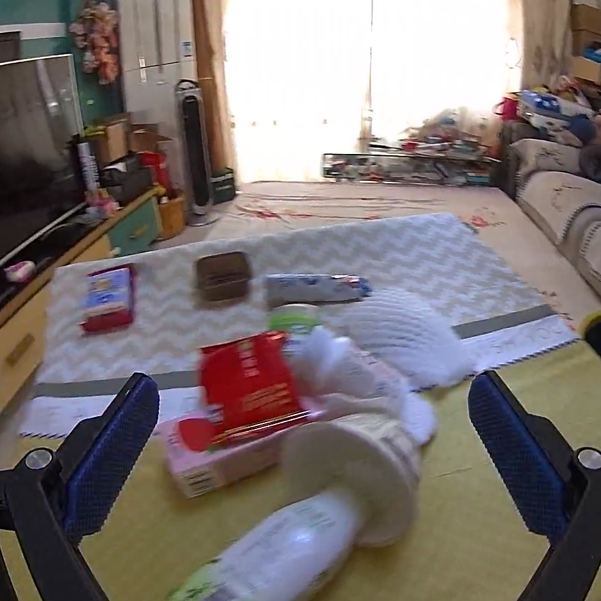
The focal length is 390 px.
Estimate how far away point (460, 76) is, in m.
2.461
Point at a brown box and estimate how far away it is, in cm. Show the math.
Pixel: (222, 274)
Endpoints: (194, 284), (252, 274)
Apparent size = √((252 − 194)² + (284 − 274)²) = 59 px
Actual size ≈ 7.1 cm
Distance = focal length × actual size / apparent size = 390 × 7.1 / 59 = 46.9 cm
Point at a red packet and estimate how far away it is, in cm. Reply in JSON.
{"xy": [250, 383], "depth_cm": 26.1}
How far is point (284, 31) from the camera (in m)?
2.444
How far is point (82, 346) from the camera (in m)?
0.377
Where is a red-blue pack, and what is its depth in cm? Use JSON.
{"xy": [107, 296], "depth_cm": 41.1}
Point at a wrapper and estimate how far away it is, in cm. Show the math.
Pixel: (319, 287)
Endpoints: (266, 293), (369, 283)
Apparent size = √((369 − 266)² + (293 − 283)²) = 103 px
Actual size ≈ 12.5 cm
Distance = focal length × actual size / apparent size = 390 × 12.5 / 103 = 47.3 cm
